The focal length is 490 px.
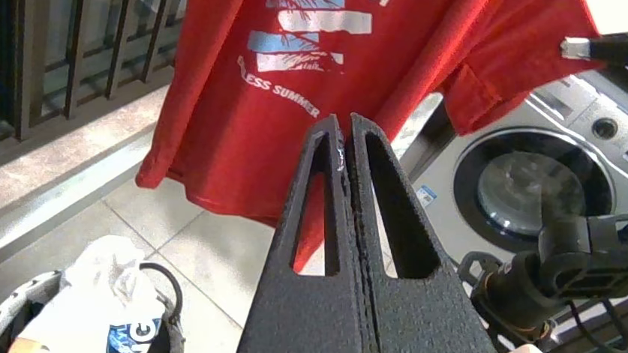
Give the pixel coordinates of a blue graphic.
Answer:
(118, 342)

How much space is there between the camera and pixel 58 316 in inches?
32.66

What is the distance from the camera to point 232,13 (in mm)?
549

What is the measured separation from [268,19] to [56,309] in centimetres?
64.0

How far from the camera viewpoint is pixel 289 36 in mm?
552

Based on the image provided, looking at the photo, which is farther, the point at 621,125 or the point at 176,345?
the point at 621,125

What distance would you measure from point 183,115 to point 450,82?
0.343 m

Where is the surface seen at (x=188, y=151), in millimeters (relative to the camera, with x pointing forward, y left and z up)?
(695, 183, 36)

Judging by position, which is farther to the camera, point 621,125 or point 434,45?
point 621,125

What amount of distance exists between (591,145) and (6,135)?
4.861 ft

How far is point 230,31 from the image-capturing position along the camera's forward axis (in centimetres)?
57.1

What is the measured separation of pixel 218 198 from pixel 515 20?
17.22 inches

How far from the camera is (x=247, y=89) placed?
59.3 cm

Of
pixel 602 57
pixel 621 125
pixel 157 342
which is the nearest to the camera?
pixel 602 57

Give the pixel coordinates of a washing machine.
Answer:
(569, 160)

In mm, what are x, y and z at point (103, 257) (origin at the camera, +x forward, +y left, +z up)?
(921, 404, -155)

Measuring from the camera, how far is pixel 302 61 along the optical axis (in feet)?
1.850

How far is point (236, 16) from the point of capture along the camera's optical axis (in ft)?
1.834

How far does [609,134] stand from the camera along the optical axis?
53.15 inches
